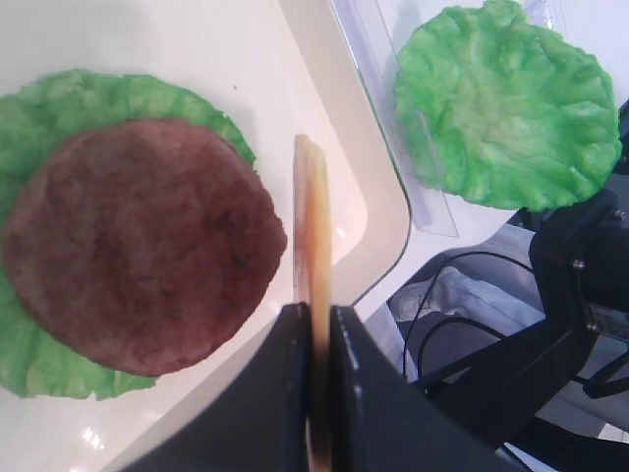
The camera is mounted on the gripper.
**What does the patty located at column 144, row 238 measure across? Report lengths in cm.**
8.7 cm

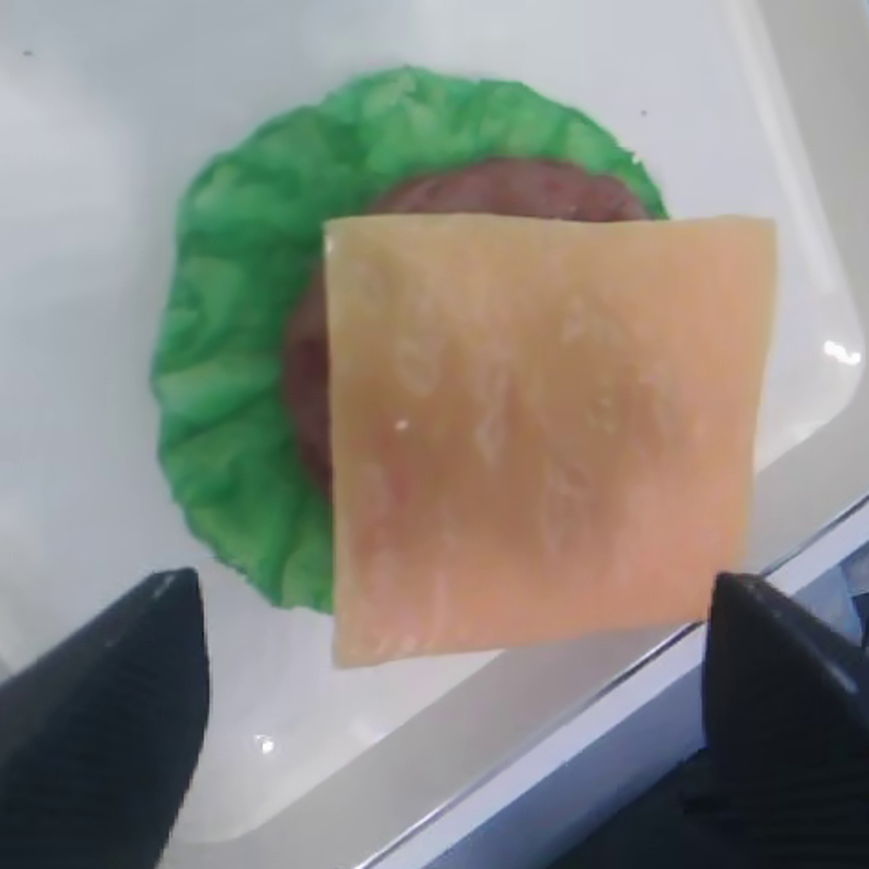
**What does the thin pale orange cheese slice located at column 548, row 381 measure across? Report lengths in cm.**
7.8 cm

